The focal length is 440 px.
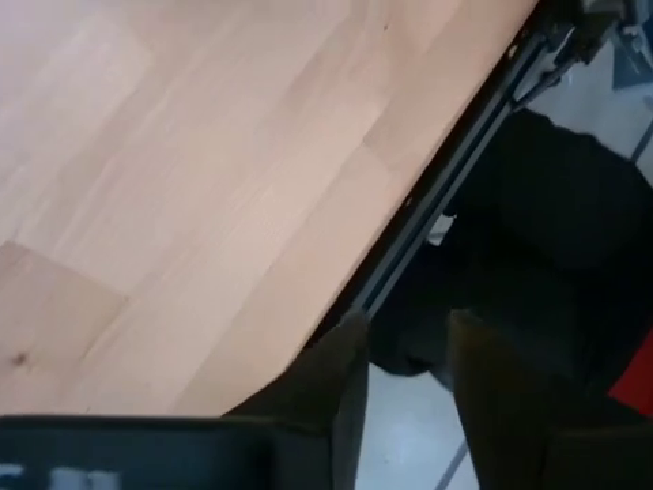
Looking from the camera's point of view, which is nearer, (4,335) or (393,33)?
(4,335)

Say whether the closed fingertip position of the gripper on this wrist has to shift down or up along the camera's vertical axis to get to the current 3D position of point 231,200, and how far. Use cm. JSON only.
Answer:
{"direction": "up", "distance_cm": 4.2}

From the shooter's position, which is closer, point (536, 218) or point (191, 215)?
point (191, 215)

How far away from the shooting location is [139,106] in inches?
7.39

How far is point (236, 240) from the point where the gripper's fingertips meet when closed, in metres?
0.14

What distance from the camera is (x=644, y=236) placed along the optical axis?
0.53 meters

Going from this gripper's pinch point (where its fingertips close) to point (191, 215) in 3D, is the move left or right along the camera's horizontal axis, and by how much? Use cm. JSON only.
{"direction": "left", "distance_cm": 8.2}

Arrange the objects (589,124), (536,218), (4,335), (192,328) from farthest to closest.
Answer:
(589,124) > (536,218) > (192,328) > (4,335)

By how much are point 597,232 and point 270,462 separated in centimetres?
60.5

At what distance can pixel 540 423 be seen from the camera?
5.7 cm

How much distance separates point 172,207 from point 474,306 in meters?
0.44

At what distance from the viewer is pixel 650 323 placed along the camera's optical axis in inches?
19.15

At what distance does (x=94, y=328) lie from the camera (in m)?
0.20

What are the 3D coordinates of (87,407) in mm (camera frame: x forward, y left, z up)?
(207, 107, -74)

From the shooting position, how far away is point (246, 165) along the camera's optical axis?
0.22m

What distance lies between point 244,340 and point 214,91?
12.8 centimetres

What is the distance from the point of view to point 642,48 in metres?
1.01

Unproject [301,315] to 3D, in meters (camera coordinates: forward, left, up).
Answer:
(0.261, 0.014, -0.041)

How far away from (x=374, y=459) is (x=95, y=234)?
3.899 ft

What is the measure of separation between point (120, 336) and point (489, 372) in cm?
18.0

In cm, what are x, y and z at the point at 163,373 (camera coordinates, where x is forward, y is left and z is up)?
(22.3, 7.9, -6.3)

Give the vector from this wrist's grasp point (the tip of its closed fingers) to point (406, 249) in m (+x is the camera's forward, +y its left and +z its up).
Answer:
(0.178, -0.032, 0.017)

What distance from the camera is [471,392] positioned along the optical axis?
0.278 feet

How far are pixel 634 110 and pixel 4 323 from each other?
80.06 inches

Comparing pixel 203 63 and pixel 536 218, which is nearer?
pixel 203 63

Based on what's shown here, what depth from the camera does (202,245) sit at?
0.22 meters

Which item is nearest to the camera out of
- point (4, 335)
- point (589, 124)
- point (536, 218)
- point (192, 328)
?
point (4, 335)
